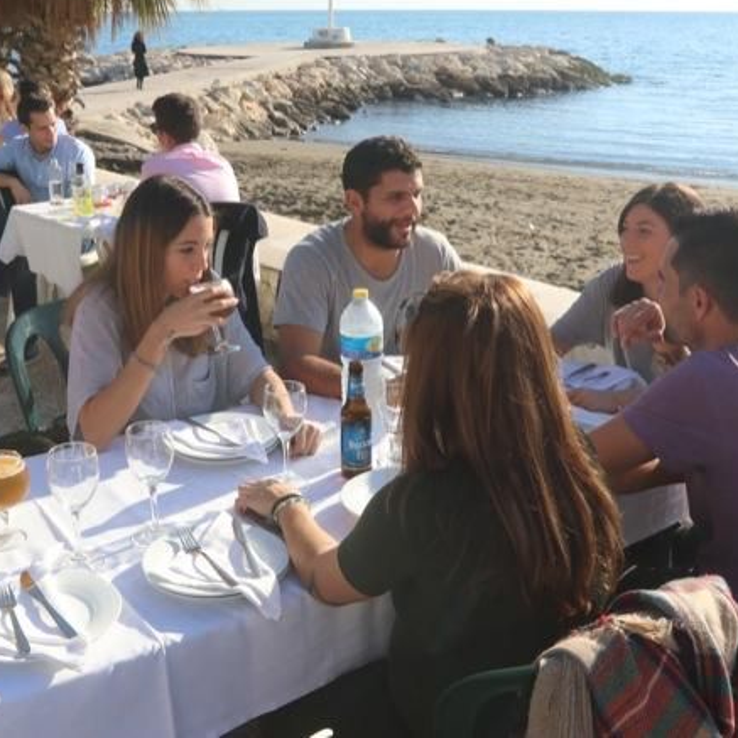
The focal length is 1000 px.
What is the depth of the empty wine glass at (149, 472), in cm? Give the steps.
Endpoints: (143, 421), (161, 538)
Actual size ≈ 23.8 cm
Size in pixels = √((161 - 143)² + (538 - 421)²) = 118 px
Distance = focal length · actual size / size in pixels = 1000 · 23.8 / 118 = 201.7 cm
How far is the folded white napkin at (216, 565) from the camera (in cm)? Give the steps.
Endpoints: (144, 552), (280, 588)
Actual size ≈ 26.0 cm
Size in pixels = √((280 - 144)² + (588 - 552)²) = 141 px
Distance = focal length · actual size / size in pixels = 1000 · 26.0 / 141 = 184.4 cm
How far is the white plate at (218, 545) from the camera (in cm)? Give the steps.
Endpoints: (147, 580), (278, 537)
Actual size ≈ 25.9 cm
Size in pixels = √((278 - 147)² + (580 - 537)²) = 138 px
Distance = focal length · actual size / size in pixels = 1000 · 25.9 / 138 = 187.7 cm
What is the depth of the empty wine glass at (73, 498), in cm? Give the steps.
Endpoints: (75, 442), (75, 561)
Actual size ≈ 23.2 cm
Size in pixels = 561 - 442 = 119 px
Distance = focal length · actual size / size in pixels = 1000 · 23.2 / 119 = 195.0 cm
